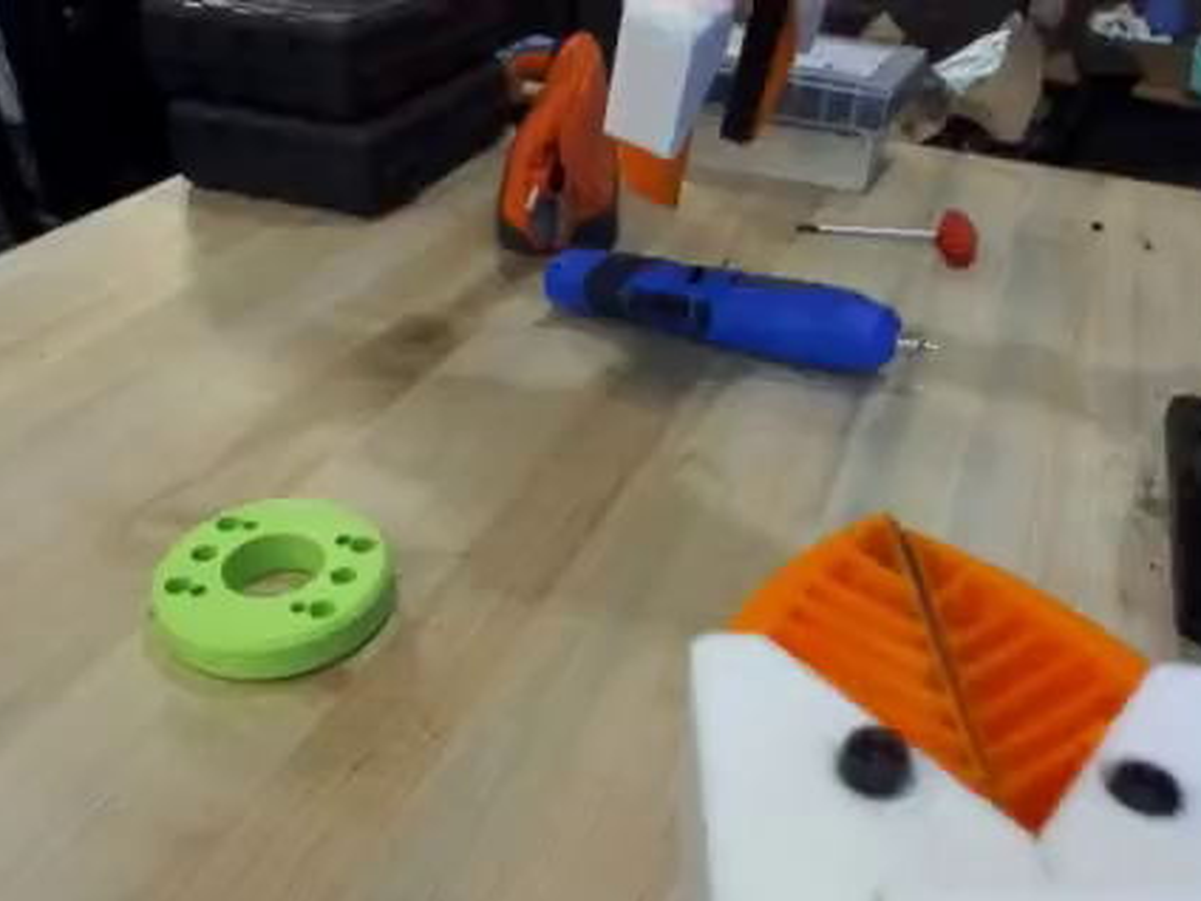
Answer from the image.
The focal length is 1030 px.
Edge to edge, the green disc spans 87 millimeters.
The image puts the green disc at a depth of 384 millimeters.
